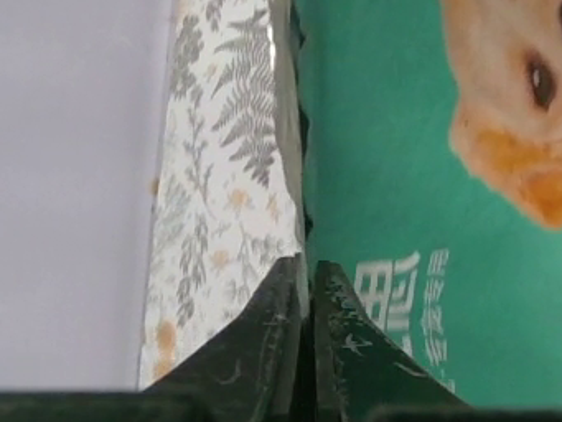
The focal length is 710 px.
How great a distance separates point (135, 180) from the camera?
716mm

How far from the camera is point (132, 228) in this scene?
71.9 centimetres

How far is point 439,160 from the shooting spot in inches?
6.74

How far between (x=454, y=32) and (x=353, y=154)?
4.2 centimetres

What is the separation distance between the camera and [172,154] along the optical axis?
694 millimetres

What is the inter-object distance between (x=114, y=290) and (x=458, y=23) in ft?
1.936

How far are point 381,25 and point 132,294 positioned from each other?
0.605m

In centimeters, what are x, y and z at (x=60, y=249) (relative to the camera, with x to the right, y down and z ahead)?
(-20.1, 3.5, 66.0)

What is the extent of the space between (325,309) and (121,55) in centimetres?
61.8

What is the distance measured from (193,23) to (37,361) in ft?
1.126

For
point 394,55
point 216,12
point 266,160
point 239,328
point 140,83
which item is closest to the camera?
point 239,328

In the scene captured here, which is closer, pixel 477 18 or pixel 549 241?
pixel 477 18

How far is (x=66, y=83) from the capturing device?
646 mm

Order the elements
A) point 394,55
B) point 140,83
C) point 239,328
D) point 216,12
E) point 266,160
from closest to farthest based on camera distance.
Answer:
point 239,328
point 394,55
point 266,160
point 216,12
point 140,83

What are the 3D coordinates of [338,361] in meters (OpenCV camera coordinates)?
(0.007, 0.019, 0.091)

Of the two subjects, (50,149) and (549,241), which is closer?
(549,241)

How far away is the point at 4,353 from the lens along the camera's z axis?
62.7 cm

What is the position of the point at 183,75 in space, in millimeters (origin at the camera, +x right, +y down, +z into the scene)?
(-93, -131, 685)

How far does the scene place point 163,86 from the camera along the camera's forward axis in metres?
0.706

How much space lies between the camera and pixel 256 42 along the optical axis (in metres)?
0.624

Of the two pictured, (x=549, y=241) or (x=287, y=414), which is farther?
(x=549, y=241)

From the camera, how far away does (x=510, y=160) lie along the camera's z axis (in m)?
0.183

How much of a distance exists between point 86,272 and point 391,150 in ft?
1.854
